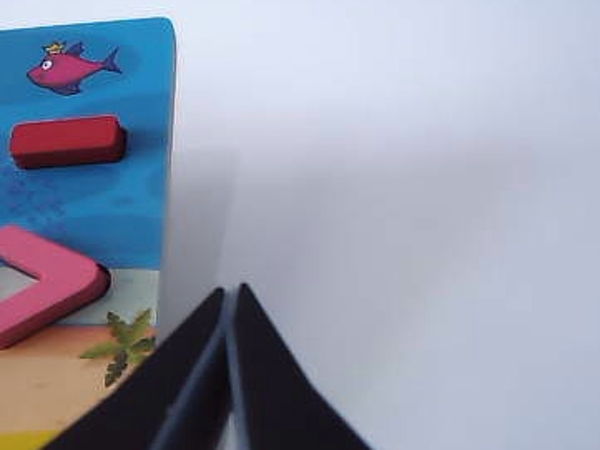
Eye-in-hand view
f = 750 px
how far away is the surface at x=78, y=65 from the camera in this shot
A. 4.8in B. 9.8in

B

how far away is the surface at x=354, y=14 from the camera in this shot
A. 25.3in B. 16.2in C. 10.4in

B

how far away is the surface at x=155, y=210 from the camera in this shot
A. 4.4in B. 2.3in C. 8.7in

C

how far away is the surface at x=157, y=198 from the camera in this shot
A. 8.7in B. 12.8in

A

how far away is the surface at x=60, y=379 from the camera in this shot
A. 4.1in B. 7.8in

B

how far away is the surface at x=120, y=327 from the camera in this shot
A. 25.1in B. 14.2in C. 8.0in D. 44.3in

C

